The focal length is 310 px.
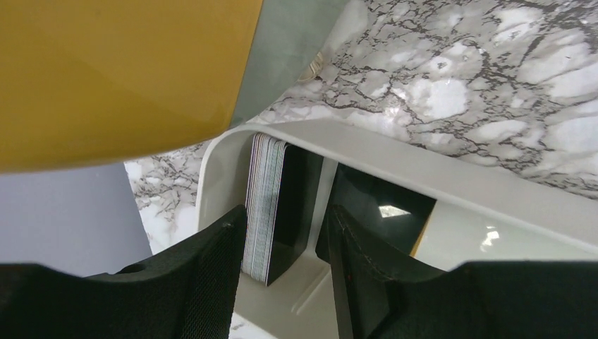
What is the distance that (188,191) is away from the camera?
0.889ft

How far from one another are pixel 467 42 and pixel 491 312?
0.164 metres

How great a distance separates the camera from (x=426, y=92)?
170 millimetres

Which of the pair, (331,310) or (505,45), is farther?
(331,310)

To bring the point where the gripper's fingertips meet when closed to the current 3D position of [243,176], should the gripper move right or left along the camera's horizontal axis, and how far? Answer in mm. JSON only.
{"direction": "left", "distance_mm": 25}

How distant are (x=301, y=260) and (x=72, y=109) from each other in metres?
0.170

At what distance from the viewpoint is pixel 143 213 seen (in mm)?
306

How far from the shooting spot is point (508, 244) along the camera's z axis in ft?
0.544

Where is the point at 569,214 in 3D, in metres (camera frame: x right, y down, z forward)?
(0.102, 0.016, 0.116)

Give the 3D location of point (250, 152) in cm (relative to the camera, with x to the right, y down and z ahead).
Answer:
(-2.8, -1.1, 16.5)

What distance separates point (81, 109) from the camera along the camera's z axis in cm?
6.9

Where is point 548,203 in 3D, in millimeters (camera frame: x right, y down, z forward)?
(100, 12, 123)

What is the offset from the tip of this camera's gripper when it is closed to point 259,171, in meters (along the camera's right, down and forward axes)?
(-0.015, -0.020, 0.010)

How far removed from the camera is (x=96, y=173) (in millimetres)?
316

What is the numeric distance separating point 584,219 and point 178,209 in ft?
0.908

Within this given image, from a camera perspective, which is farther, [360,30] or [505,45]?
[360,30]

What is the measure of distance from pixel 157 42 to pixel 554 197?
0.166 m

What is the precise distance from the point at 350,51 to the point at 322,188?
87 mm

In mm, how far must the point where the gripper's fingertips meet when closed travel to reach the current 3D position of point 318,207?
62

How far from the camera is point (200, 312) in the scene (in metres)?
0.079

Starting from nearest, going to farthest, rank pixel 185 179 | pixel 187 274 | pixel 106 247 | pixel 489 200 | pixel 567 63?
1. pixel 187 274
2. pixel 489 200
3. pixel 567 63
4. pixel 185 179
5. pixel 106 247

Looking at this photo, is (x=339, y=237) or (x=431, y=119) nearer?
(x=339, y=237)

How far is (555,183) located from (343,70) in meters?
0.128

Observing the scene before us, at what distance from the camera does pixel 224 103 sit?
10.6 cm

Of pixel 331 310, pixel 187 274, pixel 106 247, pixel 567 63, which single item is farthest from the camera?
pixel 106 247

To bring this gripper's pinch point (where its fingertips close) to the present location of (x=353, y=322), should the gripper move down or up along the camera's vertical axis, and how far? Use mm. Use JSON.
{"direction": "down", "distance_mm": 24}

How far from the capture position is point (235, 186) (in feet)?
0.552
